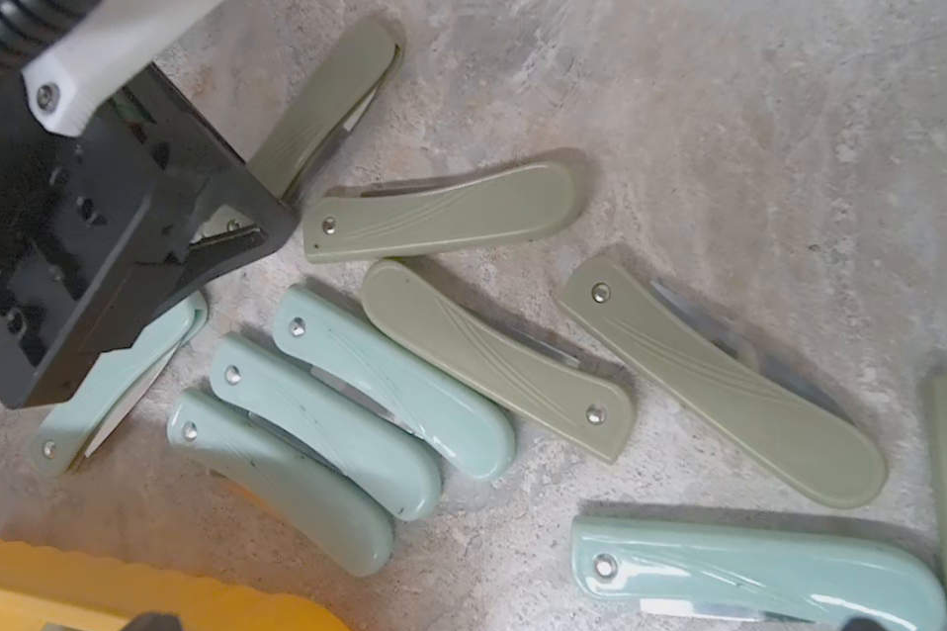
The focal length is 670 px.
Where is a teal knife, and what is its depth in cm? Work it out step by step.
Position in the image: (730, 573)
Edge pixels: (754, 619), (764, 530)
Size in the image = √((764 - 754)² + (619 - 530)²) = 90 px
Physical size ≈ 2.3 cm
Depth = focal length × physical size / size in the image = 670 × 2.3 / 90 = 17.1 cm
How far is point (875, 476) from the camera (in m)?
0.176
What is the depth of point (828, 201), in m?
0.196
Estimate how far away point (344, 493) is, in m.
0.227
